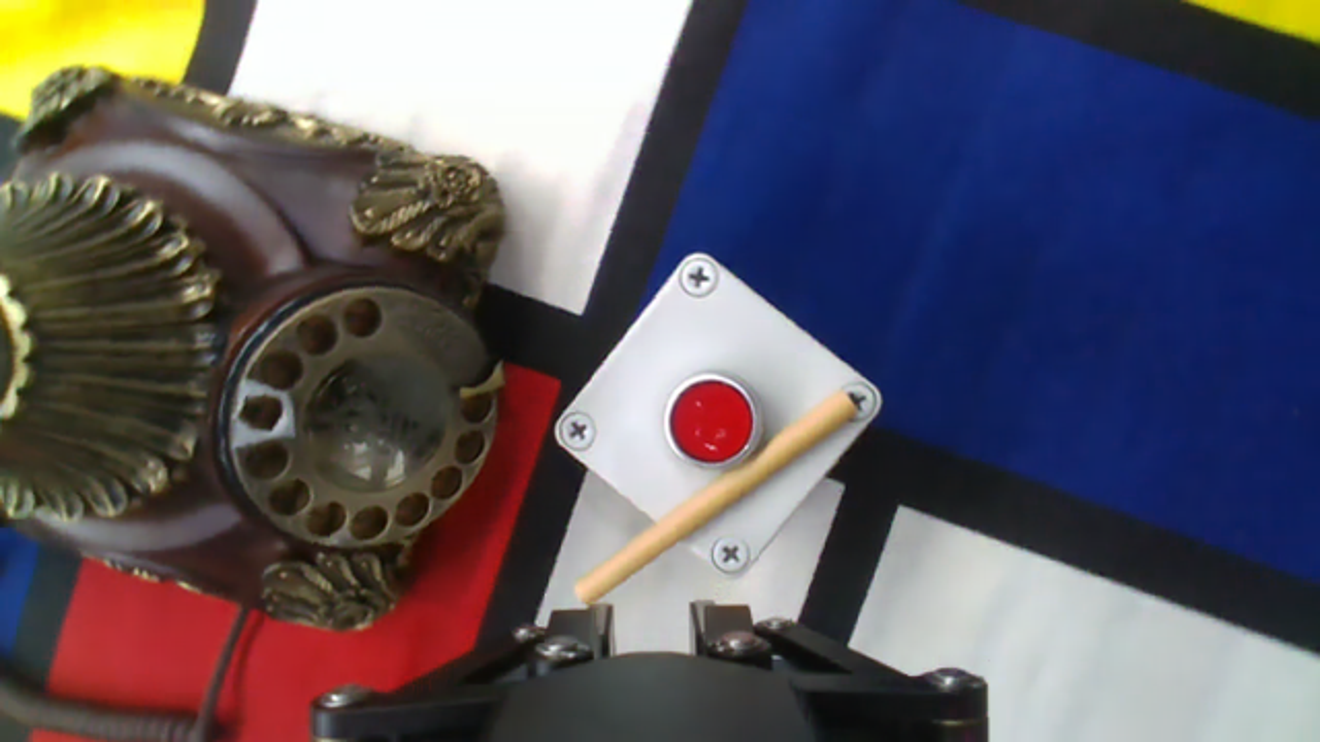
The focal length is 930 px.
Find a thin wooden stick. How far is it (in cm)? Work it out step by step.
Location: (828, 419)
Edges: (577, 595), (851, 400)
Span in pixels = √((851 − 577)² + (595 − 400)²) = 336 px
Real span ≈ 10.0 cm
Distance from the camera = focal length × real span ÷ span in pixels = 930 × 10.0 ÷ 336 = 27.7 cm
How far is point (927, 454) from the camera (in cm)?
35.3
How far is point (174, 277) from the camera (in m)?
0.277
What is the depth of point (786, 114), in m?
0.354
